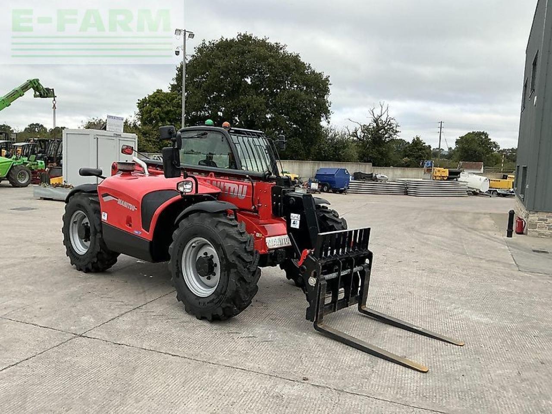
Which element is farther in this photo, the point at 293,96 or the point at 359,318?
the point at 293,96

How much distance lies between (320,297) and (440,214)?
15098 mm

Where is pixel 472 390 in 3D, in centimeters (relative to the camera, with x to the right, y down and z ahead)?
(159, 149, 375)

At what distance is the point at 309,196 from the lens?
17.4 feet

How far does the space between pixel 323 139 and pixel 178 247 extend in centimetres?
3899

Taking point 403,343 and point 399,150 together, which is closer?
point 403,343

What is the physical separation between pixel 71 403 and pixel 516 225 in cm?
1347

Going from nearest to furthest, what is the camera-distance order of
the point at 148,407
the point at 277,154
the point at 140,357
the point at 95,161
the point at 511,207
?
the point at 148,407, the point at 140,357, the point at 277,154, the point at 95,161, the point at 511,207

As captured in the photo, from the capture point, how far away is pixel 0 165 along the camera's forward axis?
69.1 feet

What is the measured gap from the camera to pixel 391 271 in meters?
7.92

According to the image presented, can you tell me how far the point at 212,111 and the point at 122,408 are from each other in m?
37.0

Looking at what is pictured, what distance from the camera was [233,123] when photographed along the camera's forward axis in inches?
1503

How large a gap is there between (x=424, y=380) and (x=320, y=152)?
43318 millimetres

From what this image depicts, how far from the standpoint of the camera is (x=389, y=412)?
131 inches

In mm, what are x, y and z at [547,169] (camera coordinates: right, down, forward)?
(7081, -973, 12070)

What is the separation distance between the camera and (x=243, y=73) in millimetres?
38406

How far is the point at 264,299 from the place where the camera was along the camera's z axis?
19.1 feet

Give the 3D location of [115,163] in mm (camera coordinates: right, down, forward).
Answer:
(-2396, -646, 6902)

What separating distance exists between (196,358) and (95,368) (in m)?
0.83

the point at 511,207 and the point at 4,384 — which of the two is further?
the point at 511,207

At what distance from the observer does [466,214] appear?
18953 mm

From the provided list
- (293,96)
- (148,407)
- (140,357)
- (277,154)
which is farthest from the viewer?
(293,96)

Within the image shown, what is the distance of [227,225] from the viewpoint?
15.7 ft
